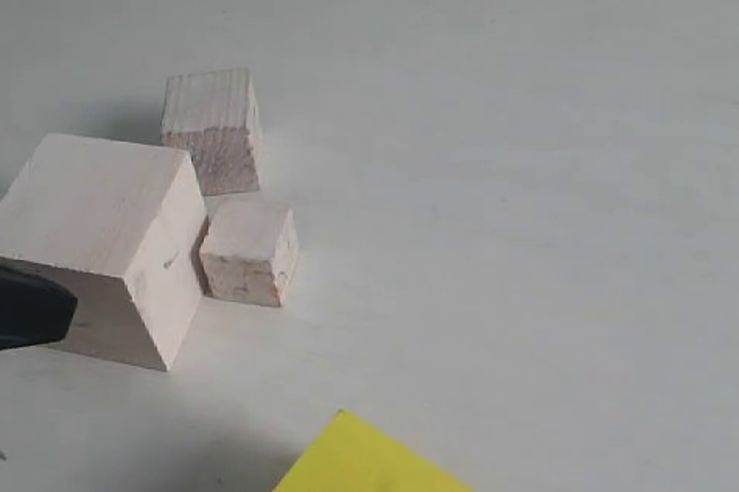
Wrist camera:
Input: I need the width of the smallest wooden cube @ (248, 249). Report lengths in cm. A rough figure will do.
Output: 5 cm.
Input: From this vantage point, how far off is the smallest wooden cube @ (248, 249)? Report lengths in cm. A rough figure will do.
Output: 38 cm.
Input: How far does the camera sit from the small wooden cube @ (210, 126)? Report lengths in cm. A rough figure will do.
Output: 42 cm.
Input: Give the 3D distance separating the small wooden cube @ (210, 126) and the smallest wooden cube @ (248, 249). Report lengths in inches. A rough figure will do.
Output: 3 in.
